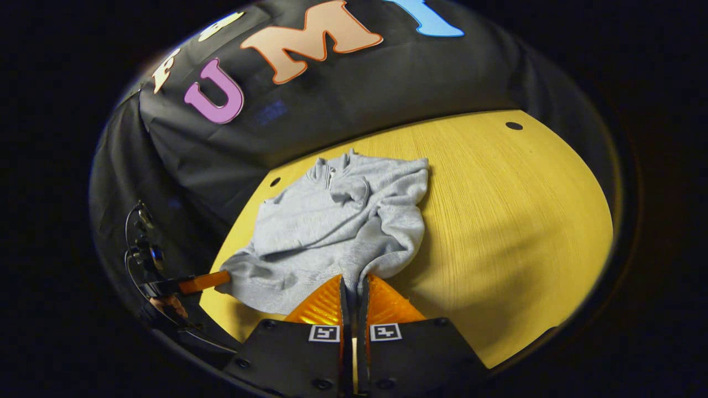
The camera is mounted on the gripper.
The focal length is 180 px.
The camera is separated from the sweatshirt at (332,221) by 32.5 centimetres.
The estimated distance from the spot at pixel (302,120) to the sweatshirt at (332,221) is 43.7 centimetres.
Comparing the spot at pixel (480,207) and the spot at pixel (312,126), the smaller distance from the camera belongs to the spot at pixel (480,207).
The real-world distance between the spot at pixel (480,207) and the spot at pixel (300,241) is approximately 33.6 centimetres.
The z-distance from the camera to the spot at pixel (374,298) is 10.9 centimetres.
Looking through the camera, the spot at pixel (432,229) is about 26.1 centimetres away.
